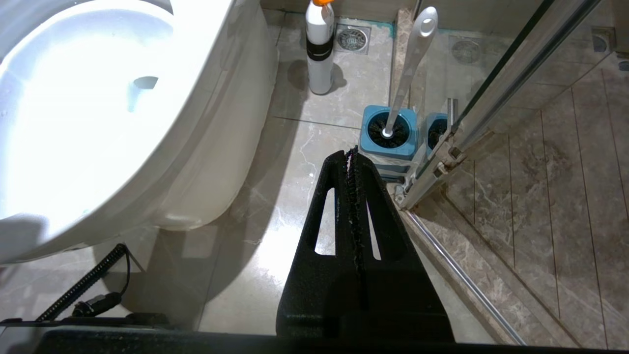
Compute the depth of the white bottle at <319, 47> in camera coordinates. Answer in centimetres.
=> 67 cm.
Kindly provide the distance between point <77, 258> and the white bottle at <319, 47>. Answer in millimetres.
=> 699 mm.
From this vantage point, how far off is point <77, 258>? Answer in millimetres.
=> 691 mm.
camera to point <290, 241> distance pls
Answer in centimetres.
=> 69 cm.
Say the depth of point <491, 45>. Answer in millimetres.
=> 328 mm.
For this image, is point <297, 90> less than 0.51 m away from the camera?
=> No.
